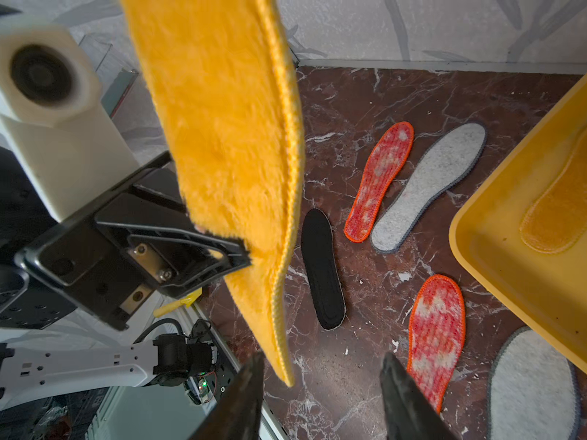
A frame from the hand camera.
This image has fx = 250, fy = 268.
wrist frame vert delta from the gripper axis to the yellow insole @ (211, 48): Up by 3.9 inches.
side offset from the gripper to the yellow insole @ (211, 48): Left by 1.3 inches.
the yellow insole @ (211, 48) z-depth: 2.9 inches.
